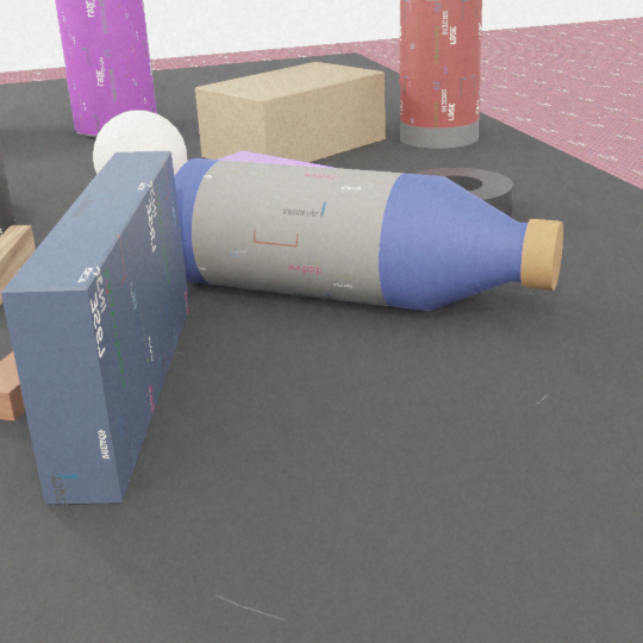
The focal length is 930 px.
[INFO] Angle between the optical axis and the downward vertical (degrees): 64°
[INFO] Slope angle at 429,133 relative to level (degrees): 90°
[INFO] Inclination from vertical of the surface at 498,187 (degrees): 90°
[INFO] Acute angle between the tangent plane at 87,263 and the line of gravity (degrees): 90°
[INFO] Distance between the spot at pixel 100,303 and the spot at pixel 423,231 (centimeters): 15.6 centimeters
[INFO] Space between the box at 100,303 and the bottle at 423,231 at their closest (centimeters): 0.7 centimeters
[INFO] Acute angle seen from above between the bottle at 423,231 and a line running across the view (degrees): 21°
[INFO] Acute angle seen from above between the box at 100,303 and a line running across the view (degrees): 89°
